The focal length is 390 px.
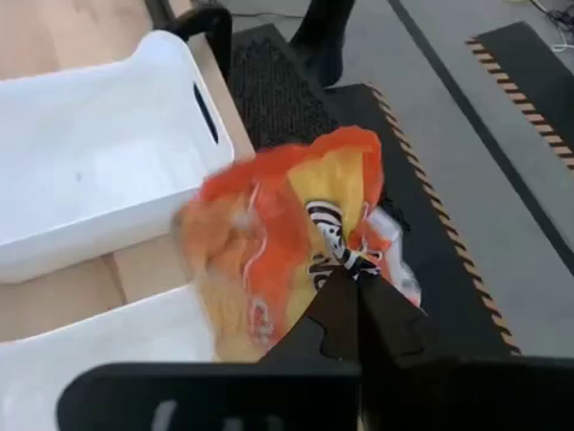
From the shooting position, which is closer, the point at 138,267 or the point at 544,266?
the point at 138,267

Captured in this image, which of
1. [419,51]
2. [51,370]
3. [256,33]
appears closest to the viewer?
[51,370]

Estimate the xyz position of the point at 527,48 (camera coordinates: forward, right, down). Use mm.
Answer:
(1992, 1285, -889)

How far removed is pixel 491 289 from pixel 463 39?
4.348ft

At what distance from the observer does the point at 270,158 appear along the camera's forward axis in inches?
4.66

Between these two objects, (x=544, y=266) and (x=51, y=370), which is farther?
(x=544, y=266)

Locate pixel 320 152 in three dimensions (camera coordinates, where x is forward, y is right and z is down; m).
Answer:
(0.109, 0.010, -0.018)

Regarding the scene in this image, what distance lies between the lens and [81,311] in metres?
0.29

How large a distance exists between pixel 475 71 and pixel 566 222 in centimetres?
82.5

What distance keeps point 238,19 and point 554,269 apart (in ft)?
5.32

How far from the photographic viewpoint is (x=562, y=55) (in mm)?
2028

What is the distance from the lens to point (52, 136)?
1.102 feet

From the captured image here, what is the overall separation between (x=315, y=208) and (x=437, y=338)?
51mm

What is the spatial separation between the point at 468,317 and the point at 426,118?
2.792ft

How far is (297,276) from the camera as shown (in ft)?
0.36

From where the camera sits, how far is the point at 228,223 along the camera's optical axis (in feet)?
0.42

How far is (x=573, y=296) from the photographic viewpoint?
1.38 metres

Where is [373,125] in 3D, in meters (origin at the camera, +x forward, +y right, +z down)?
(1.528, 0.347, -0.355)

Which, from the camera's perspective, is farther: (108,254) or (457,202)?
(457,202)

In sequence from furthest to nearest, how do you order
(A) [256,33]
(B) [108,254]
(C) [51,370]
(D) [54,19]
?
(A) [256,33], (D) [54,19], (B) [108,254], (C) [51,370]

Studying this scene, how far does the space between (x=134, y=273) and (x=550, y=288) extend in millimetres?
1550

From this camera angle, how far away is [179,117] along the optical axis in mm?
364

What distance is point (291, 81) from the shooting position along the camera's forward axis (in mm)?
792
